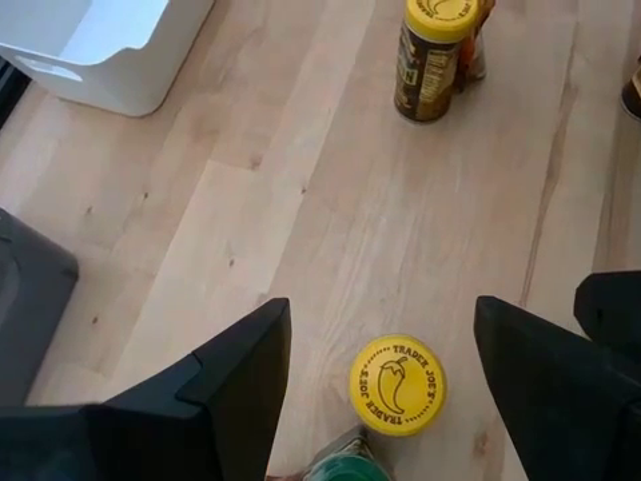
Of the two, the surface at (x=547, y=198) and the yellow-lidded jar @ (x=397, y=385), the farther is the surface at (x=547, y=198).
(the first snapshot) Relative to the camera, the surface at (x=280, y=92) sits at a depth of 402 millimetres.
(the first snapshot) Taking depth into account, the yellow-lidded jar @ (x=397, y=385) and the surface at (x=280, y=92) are 292 millimetres apart.
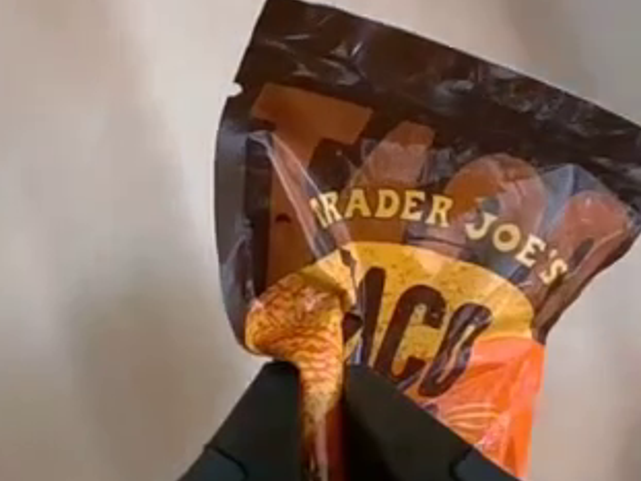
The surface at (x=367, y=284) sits 106 millimetres from the camera.
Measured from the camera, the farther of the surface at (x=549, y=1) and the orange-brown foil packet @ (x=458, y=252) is the surface at (x=549, y=1).
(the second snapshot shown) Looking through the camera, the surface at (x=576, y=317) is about 261 millimetres away.
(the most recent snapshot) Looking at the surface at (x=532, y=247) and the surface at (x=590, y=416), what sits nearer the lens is the surface at (x=532, y=247).
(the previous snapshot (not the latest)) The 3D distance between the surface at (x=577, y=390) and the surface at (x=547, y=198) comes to 321 millimetres.
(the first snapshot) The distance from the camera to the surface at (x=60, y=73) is 361 millimetres.
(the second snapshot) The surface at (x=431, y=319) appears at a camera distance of 109 millimetres.
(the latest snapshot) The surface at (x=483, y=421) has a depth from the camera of 113 millimetres.
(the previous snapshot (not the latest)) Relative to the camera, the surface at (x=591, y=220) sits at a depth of 335 millimetres.
